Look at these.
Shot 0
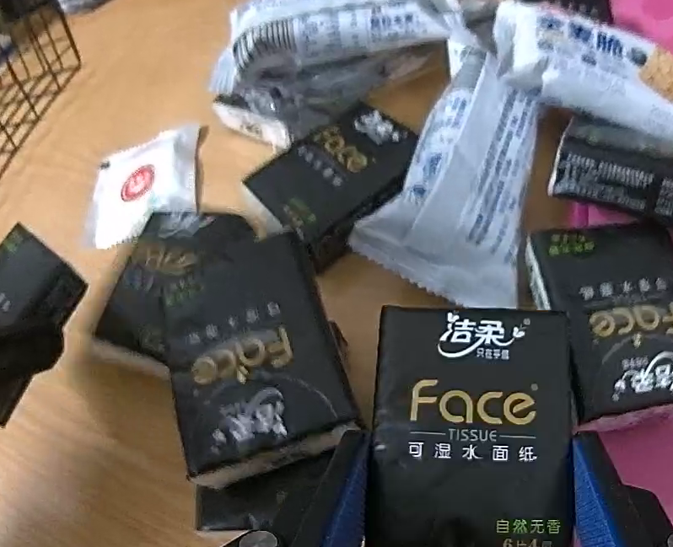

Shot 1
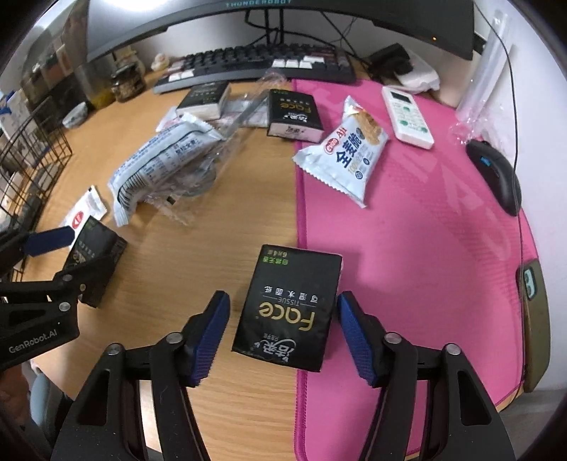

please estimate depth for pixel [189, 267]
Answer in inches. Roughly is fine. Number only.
6
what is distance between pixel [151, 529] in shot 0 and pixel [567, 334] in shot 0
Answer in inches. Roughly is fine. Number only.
6
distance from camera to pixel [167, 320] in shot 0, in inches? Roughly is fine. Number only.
6
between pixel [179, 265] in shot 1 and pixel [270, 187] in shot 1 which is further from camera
pixel [270, 187] in shot 1
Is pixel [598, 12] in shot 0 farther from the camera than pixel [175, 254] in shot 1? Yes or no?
Yes.
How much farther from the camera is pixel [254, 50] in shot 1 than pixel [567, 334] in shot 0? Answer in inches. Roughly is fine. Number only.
5
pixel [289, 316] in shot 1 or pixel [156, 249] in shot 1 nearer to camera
pixel [289, 316] in shot 1
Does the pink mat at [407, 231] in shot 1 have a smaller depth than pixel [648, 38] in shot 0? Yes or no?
Yes.
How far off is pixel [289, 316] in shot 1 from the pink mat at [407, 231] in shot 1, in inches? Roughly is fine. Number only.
4
